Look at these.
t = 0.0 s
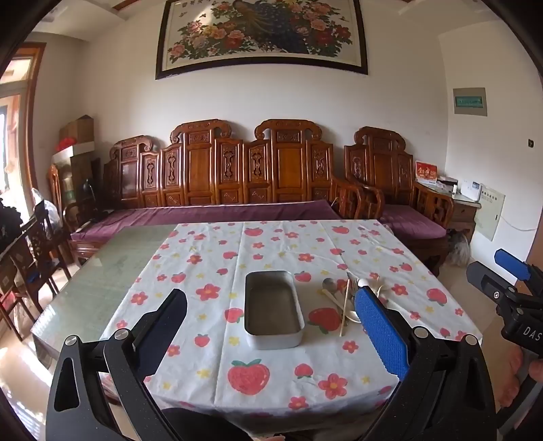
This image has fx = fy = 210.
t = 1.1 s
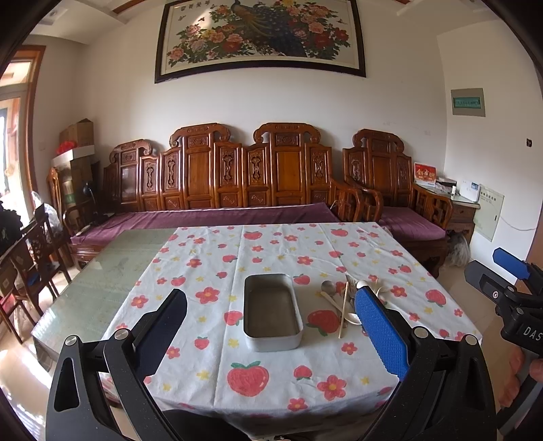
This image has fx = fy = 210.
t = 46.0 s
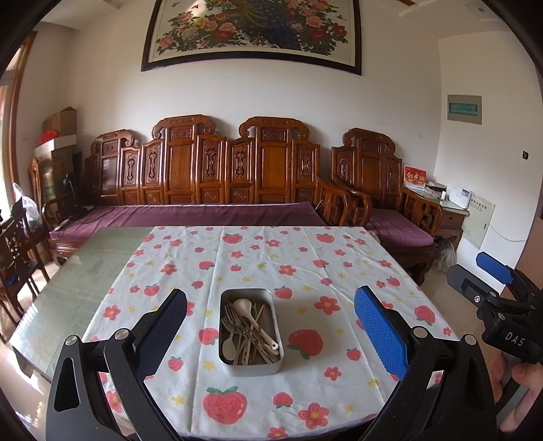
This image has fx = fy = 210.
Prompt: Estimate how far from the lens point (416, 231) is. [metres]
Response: 1.191

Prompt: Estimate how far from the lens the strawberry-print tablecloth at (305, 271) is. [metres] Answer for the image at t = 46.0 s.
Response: 0.656

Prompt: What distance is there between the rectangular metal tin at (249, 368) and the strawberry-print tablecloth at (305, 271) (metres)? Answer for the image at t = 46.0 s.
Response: 0.390

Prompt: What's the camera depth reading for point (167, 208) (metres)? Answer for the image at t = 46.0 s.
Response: 1.368

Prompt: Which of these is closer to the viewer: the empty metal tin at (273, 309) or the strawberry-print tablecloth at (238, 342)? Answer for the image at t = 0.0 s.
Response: strawberry-print tablecloth

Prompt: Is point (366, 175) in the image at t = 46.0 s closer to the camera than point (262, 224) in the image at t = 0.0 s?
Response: no

